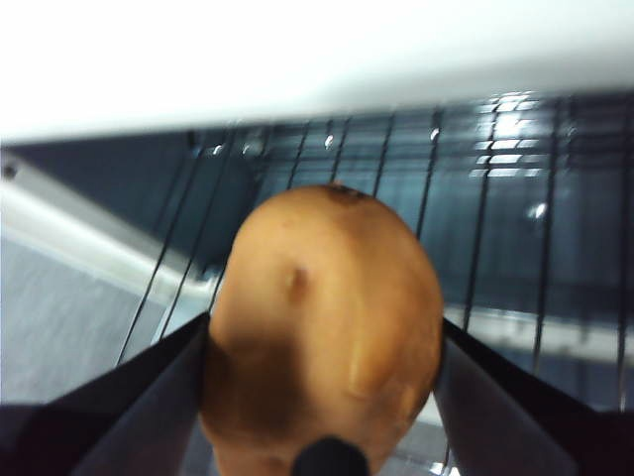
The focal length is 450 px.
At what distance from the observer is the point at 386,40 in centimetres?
6.5

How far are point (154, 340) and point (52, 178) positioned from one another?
0.168 metres

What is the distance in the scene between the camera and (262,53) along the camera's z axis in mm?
75

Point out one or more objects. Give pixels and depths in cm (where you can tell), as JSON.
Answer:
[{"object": "potato", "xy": [328, 322], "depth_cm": 9.0}, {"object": "wire rack", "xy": [496, 197]}]

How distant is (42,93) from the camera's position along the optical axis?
10.4 cm

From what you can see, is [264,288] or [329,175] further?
[329,175]

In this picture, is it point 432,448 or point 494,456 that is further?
point 432,448

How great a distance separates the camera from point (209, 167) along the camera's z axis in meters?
0.259

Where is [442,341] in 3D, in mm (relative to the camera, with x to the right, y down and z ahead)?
(30, 27, 114)

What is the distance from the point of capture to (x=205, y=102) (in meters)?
0.084

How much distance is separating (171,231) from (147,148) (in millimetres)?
44

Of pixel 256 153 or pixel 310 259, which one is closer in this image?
pixel 310 259

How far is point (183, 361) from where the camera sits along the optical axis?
102 millimetres

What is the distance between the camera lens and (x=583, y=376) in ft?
0.633

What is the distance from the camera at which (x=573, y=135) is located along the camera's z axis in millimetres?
220

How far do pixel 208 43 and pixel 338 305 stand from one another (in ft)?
0.178

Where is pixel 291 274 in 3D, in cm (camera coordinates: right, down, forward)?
(-0.7, 0.8, 9.4)

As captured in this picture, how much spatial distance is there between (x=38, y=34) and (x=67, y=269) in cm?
35.6
